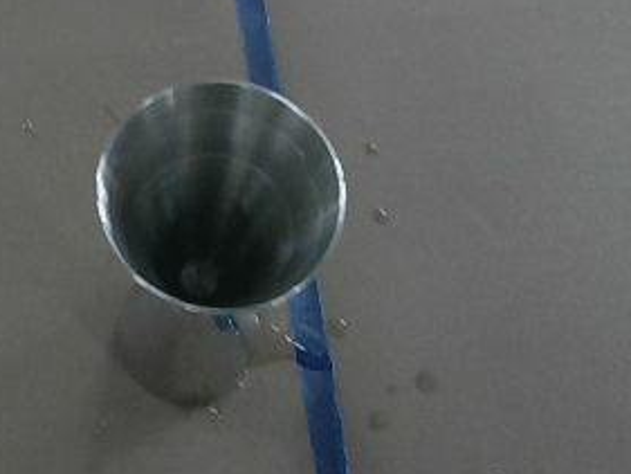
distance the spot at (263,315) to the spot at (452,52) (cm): 11.1
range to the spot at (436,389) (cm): 31.5
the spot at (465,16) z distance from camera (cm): 35.8
